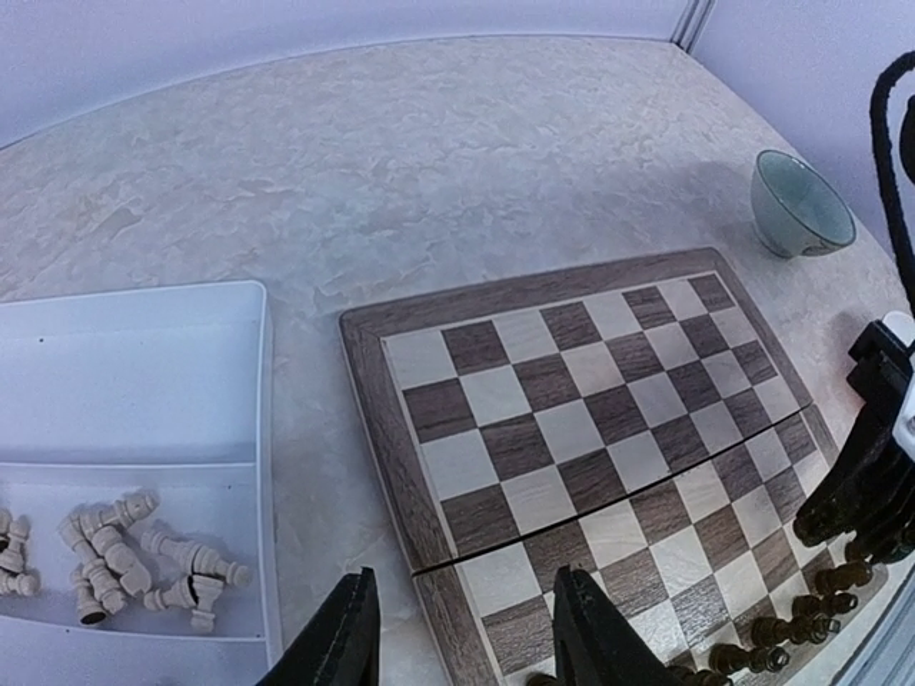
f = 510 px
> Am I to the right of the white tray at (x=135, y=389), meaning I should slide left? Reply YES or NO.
YES
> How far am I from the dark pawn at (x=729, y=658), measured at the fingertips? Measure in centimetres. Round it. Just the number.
19
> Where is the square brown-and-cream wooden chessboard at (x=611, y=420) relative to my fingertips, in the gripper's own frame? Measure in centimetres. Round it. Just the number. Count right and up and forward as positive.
[8, -7, 16]
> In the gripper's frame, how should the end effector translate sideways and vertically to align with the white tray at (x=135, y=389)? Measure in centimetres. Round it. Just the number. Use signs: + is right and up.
[-19, -5]
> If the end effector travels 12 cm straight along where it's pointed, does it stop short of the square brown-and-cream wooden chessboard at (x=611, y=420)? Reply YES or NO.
YES
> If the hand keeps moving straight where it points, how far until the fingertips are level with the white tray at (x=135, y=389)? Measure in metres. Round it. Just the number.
0.15
